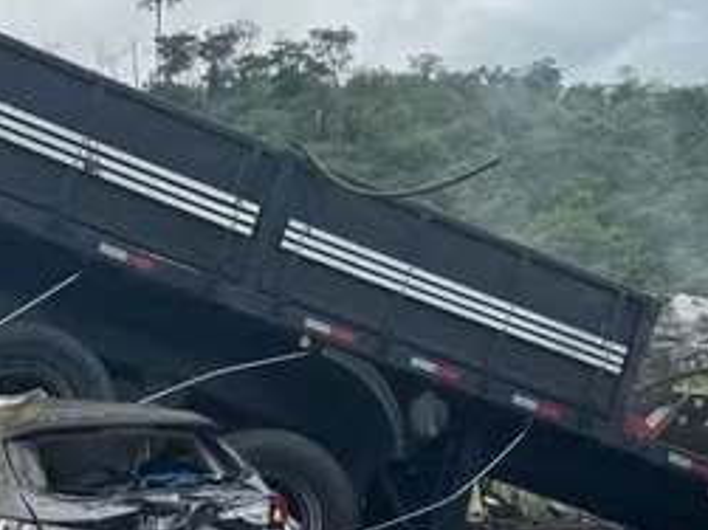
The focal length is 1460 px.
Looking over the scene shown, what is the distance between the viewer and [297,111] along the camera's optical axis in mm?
38290

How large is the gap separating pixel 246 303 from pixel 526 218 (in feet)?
62.1

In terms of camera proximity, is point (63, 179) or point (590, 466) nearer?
point (63, 179)

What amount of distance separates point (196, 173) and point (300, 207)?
0.62 meters

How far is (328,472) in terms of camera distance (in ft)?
27.7

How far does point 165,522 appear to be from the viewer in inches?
244

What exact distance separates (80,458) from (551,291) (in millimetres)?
3293

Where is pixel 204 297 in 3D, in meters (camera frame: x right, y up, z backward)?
(-0.83, -0.18, -8.03)

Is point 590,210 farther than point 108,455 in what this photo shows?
Yes

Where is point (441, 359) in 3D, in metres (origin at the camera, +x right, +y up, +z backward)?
(0.50, -0.55, -8.48)

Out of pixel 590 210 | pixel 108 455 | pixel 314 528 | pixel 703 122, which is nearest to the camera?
pixel 108 455

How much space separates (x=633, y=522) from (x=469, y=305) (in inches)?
111

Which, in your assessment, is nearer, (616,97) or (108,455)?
(108,455)

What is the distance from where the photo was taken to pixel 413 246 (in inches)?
332

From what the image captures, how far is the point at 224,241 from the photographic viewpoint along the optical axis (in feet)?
26.6

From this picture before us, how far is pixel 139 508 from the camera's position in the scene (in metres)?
6.16

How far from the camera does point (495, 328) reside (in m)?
8.58

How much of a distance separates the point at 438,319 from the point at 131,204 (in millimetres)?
1901

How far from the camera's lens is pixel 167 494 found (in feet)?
20.9

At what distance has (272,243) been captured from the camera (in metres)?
8.17

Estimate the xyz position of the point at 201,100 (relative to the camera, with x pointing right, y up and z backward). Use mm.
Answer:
(-4038, 4345, -38768)

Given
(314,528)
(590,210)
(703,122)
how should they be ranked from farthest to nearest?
(703,122), (590,210), (314,528)

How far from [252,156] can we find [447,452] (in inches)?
92.6
